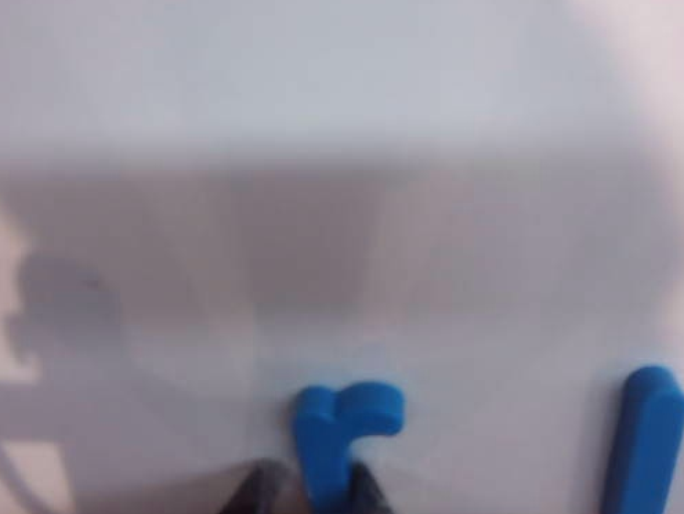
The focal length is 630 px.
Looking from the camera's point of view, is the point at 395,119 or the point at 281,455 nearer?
the point at 395,119

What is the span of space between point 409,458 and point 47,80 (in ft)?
0.238

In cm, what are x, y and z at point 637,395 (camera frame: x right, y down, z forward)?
(4.2, 2.0, 8.8)

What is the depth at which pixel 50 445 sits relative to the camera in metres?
0.100

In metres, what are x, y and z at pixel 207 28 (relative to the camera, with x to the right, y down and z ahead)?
(-0.015, -0.026, 0.072)

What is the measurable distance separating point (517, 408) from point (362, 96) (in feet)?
0.169

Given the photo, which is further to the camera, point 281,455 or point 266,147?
point 281,455

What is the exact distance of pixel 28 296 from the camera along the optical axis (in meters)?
0.089

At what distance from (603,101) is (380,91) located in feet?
0.087

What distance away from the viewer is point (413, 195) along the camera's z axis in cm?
7.9

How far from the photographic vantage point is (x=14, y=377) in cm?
9.5

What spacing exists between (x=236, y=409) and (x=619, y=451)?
0.188 feet

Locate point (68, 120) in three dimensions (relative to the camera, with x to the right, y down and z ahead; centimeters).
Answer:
(-3.3, -1.7, 7.8)

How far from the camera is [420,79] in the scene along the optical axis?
7.3cm

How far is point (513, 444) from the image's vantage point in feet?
0.315

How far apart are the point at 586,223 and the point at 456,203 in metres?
0.017

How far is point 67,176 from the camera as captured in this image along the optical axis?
3.18 inches

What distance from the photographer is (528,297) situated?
8.5cm

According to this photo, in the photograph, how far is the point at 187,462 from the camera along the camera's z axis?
0.100 meters
